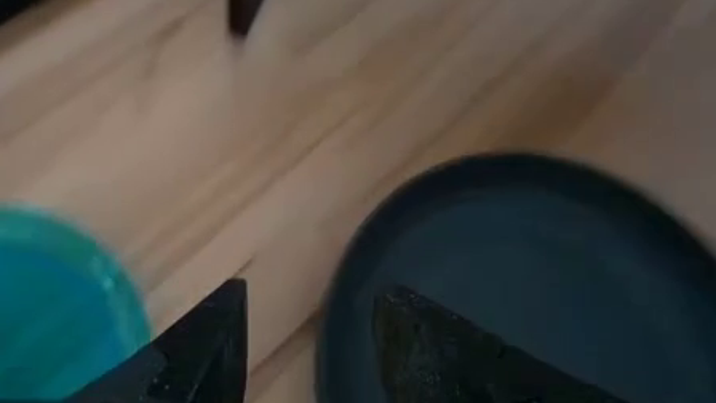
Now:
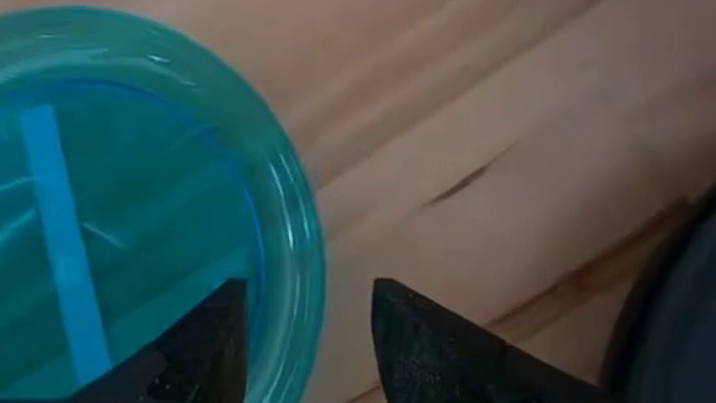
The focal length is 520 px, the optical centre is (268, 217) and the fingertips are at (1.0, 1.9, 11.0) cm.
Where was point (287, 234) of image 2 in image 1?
[129, 328]
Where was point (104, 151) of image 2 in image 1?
out of view
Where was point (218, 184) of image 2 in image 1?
[79, 305]
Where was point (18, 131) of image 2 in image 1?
out of view
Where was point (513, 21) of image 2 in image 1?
[257, 175]
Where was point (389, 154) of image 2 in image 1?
[188, 267]
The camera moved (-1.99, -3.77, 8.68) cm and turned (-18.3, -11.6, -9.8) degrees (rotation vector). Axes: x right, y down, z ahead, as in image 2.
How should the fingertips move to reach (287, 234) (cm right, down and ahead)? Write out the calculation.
Same point in image 1: (129, 328)
Lens distortion: small
Without the rotation = (129, 328) rotated by (18.3, 11.6, 9.8) degrees = (237, 144)
Shift in y = 144 - 234 = -90 px
Pixels from centre = 144 - 217 = -73 px
Depth = (focal length * move down - pixels from centre * move ahead) / shift = (520 * (-3.77) - (-73) * 8.68) / (-90) = (-1960.4 - (-633.64)) / (-90) = -1326.76 / (-90) = 14.7 cm
Right of the camera = (x - centre x) * depth / focal length = (287 - 268) * 14.7 / 520 = 0.5 cm
Down from the camera = (y - centre y) * depth / focal length = (234 - 217) * 14.7 / 520 = 0.5 cm
From the fingertips = (right, down, depth) - fingertips = (0.5, 0.5, 14.7) - (1.0, 1.9, 11.0) = (-0.5, -1.4, 3.7) cm
Is that point where the fingertips would close? no
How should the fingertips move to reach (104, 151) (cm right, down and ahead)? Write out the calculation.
Same point in image 1: out of view, so can't triangulate
Depth by eye: about 15.4 cm
Right of the camera = (x - centre x) * depth / focal length = (104 - 268) * 15.4 / 520 = -4.9 cm
Down from the camera = (y - centre y) * depth / focal length = (151 - 217) * 15.4 / 520 = -2.0 cm
From the fingertips = (right, down, depth) - fingertips = (-4.9, -2.0, 15.4) - (1.0, 1.9, 11.0) = (-5.9, -3.9, 4.4) cm
Is that point where the fingertips would close? no
